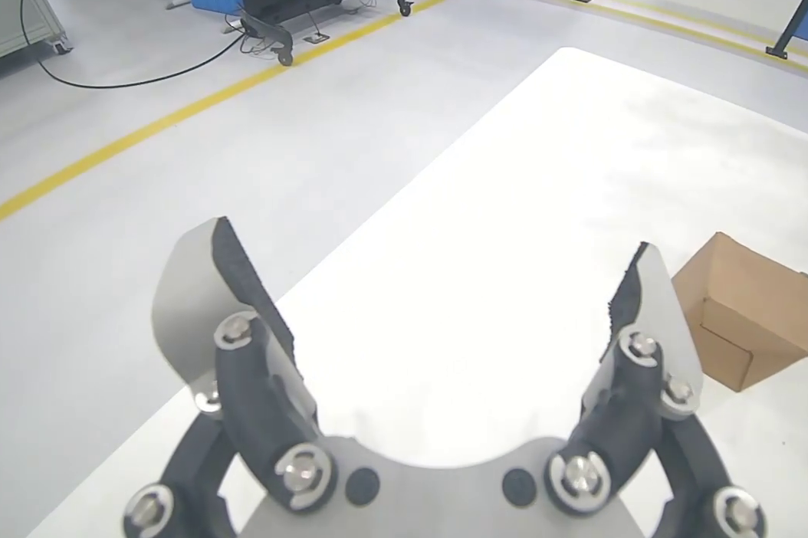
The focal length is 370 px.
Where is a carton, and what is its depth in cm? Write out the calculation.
Position in the image: (748, 308)
Edge pixels: (727, 234), (775, 373)
Span in pixels = sqrt((775 - 727)^2 + (373 - 234)^2) = 147 px
Real span: about 11.3 cm
Depth = focal length * real span / span in pixels = 370 * 11.3 / 147 = 28.4 cm
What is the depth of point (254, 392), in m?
0.07
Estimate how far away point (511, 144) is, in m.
0.50
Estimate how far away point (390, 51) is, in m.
2.08
